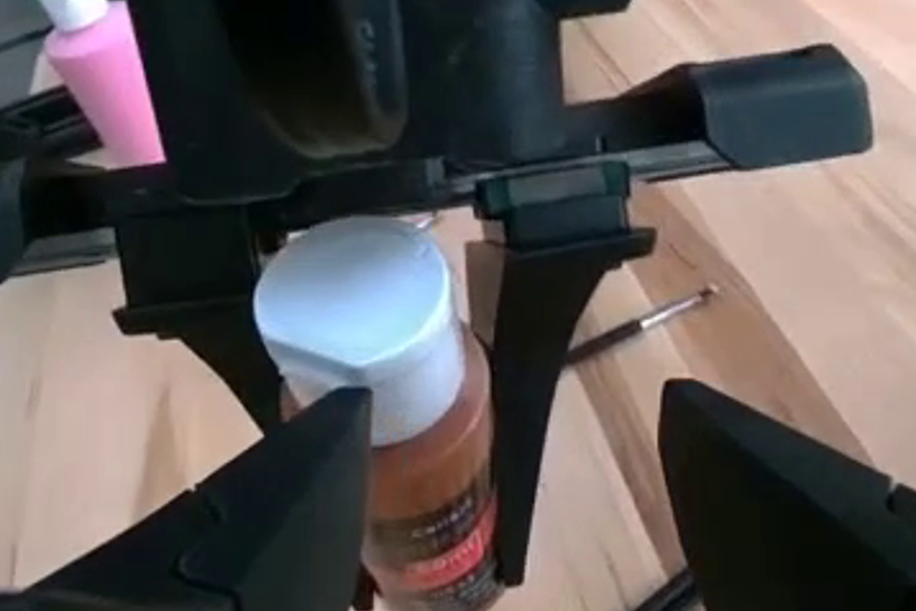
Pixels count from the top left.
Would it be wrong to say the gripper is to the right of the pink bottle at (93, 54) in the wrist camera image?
No
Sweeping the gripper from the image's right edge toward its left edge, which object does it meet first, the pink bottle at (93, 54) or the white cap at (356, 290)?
The white cap
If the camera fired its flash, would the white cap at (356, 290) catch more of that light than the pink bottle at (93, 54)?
Yes
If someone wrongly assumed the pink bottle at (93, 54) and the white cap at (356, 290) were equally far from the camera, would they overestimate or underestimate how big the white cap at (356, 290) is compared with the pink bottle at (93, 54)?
Overestimate
